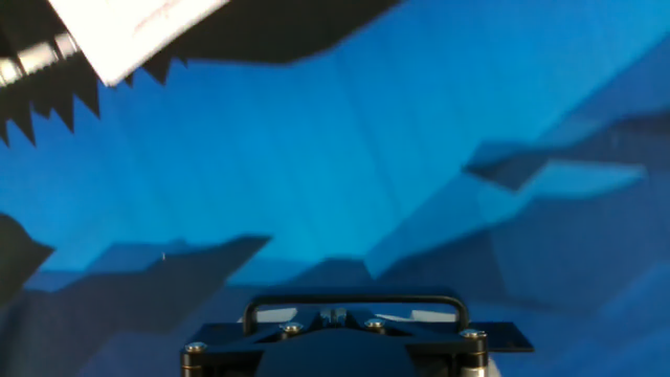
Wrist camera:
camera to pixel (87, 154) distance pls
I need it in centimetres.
44.8 cm.
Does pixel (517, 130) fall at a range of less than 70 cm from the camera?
Yes.
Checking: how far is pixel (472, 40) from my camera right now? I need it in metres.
0.404 m.
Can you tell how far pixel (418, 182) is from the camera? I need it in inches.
16.7 in.
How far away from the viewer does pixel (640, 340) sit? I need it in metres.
0.431 m.
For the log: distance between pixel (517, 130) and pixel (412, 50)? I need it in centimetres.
11.4 cm.
